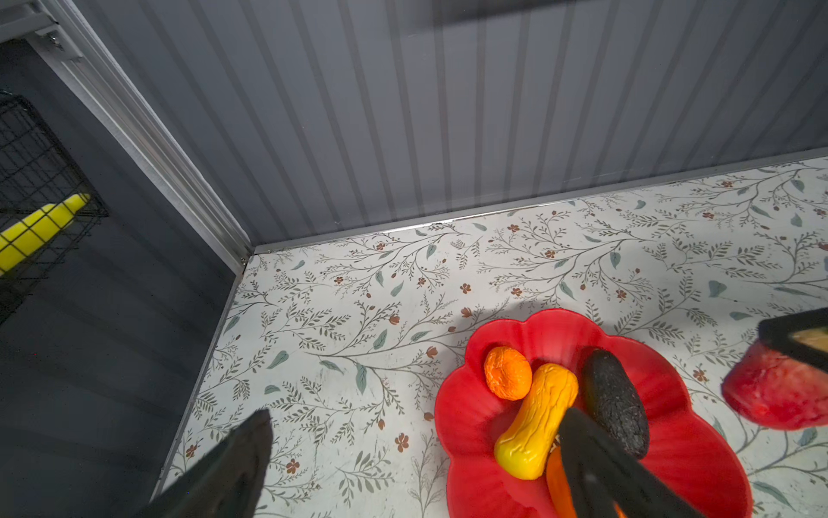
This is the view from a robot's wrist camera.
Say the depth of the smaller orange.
Approx. 31.1 centimetres.
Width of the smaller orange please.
Approx. 4.9 centimetres.
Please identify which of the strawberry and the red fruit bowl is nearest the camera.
The strawberry.
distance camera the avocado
Approx. 28.1 centimetres.
